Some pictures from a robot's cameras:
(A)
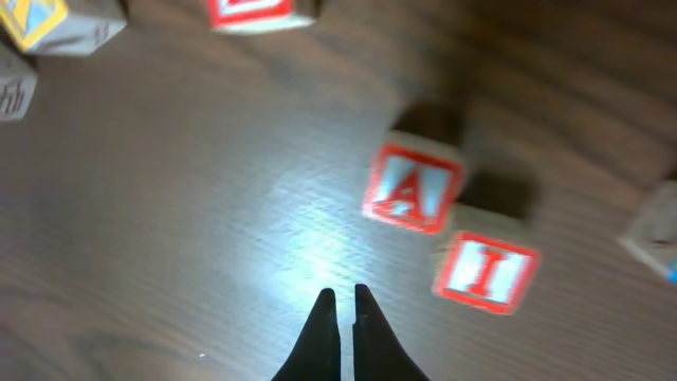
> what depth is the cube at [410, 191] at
The cube at [410, 191] is at a depth of 124 mm.
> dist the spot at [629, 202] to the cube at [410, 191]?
Between the spot at [629, 202] and the cube at [410, 191], the distance is 93 mm.
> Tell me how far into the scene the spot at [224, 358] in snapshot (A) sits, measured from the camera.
The camera is separated from the spot at [224, 358] in snapshot (A) by 212 mm.
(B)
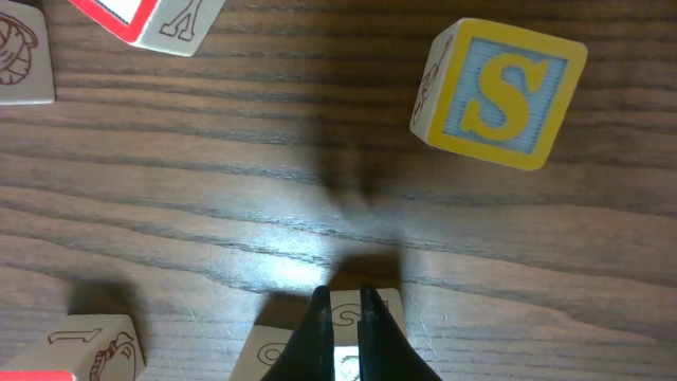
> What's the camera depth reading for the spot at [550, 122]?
Measured from the camera, the spot at [550, 122] is 80 mm away.
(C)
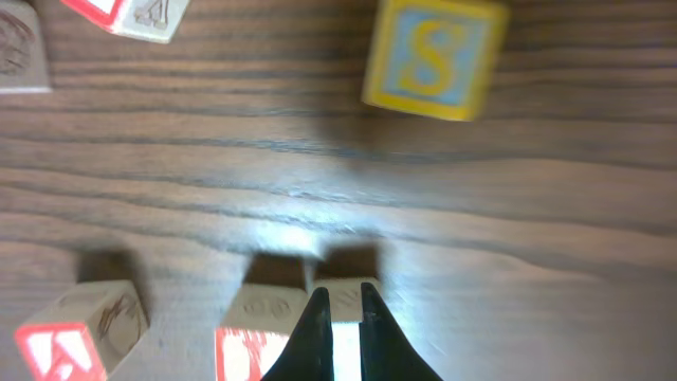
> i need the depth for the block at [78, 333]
The distance between the camera and the block at [78, 333] comes out to 131 mm.
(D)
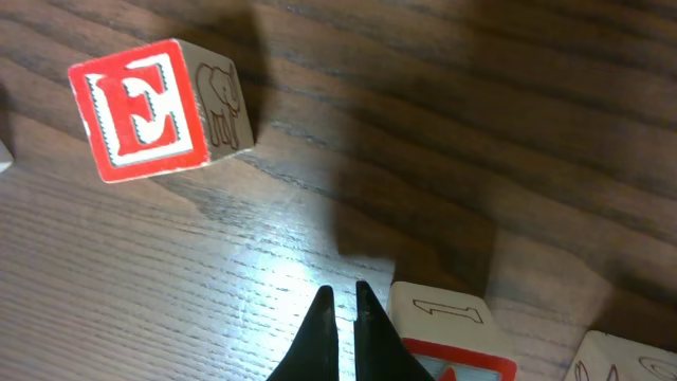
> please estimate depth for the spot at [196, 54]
The spot at [196, 54] lies at roughly 83 mm from the camera.
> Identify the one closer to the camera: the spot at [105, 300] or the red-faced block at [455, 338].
The spot at [105, 300] and the red-faced block at [455, 338] differ in depth, and the closer of them is the red-faced block at [455, 338].
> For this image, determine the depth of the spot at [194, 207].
The photo places the spot at [194, 207] at a depth of 117 mm.
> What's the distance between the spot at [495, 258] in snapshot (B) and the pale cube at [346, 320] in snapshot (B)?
A straight line from the spot at [495, 258] in snapshot (B) to the pale cube at [346, 320] in snapshot (B) would be 57 mm long.
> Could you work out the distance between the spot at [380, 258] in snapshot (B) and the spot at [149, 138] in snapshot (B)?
The distance from the spot at [380, 258] in snapshot (B) to the spot at [149, 138] in snapshot (B) is 93 mm.
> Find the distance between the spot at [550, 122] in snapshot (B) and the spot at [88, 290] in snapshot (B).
From the spot at [550, 122] in snapshot (B) to the spot at [88, 290] in snapshot (B) it is 173 mm.
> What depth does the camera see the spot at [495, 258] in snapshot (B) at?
The photo places the spot at [495, 258] in snapshot (B) at a depth of 122 mm.
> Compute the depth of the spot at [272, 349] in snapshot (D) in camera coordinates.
In camera coordinates, the spot at [272, 349] in snapshot (D) has a depth of 124 mm.
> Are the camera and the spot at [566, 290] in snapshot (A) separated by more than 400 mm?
No.
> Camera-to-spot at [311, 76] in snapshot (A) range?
The spot at [311, 76] in snapshot (A) sits 148 mm from the camera.
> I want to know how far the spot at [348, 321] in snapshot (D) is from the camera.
The camera depth at the spot at [348, 321] in snapshot (D) is 117 mm.
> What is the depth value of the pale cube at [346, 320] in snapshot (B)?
The z-distance from the camera to the pale cube at [346, 320] in snapshot (B) is 116 mm.
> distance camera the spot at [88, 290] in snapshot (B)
The estimated depth of the spot at [88, 290] in snapshot (B) from the camera is 139 mm.
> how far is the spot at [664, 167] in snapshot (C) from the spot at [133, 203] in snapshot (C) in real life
distance from the spot at [133, 203] in snapshot (C) to the spot at [664, 167] in snapshot (C) is roughly 208 mm
